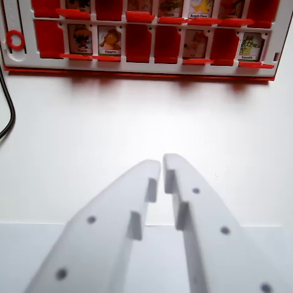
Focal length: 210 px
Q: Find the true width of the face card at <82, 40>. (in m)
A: 0.025 metres
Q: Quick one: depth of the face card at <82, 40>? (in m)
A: 0.233 metres
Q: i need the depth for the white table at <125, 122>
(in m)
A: 0.230 metres
